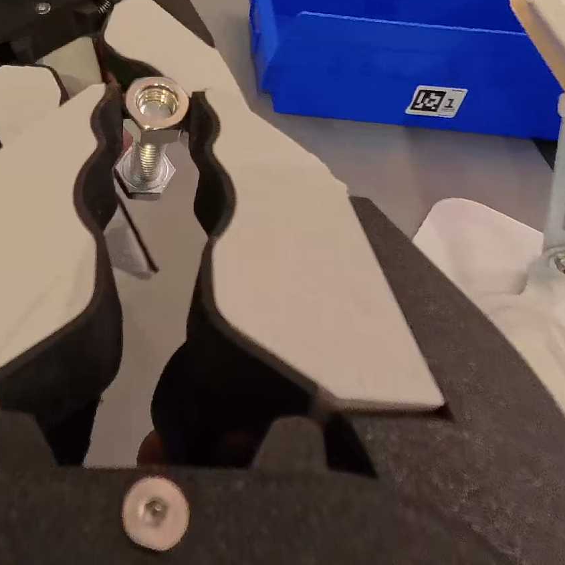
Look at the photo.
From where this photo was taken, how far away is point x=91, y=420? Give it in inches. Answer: 11in
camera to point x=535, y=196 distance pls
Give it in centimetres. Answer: 47cm
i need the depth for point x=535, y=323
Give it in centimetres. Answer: 37cm
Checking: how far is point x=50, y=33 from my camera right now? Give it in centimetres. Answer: 18cm
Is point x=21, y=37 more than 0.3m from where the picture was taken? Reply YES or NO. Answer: NO
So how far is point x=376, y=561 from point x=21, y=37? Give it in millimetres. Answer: 187mm
